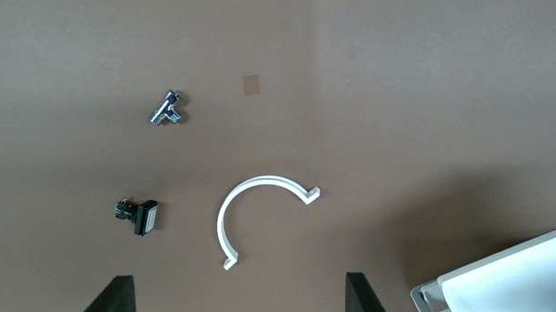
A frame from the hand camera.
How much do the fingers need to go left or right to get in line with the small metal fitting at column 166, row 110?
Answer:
Left: 13.7 centimetres.
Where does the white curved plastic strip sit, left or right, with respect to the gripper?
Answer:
Right.
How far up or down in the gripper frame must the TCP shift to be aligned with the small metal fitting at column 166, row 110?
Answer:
Up: 8.3 centimetres.
